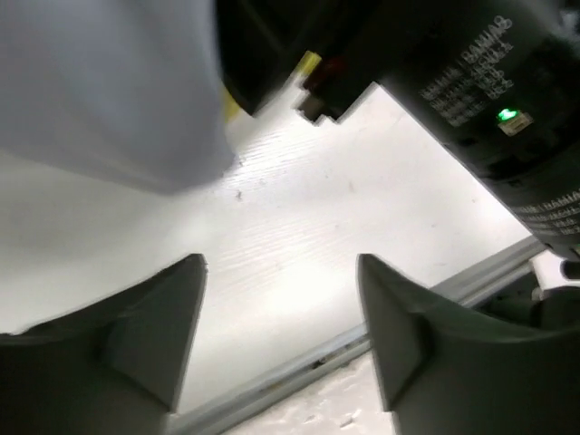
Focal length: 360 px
Along the viewing direction, how far away is point (381, 147)?
1. 0.46 metres 2. 0.13 metres 3. 0.84 metres 4. 0.25 metres
1.
camera to point (127, 345) distance pls
1. 0.08 metres 2. 0.20 metres 3. 0.13 metres
1.
Point (157, 315) and point (64, 300): distance?
1. 0.26 metres 2. 0.15 metres
1.
For this image, determine the depth of point (64, 300).
1. 0.30 metres 2. 0.16 metres
1.
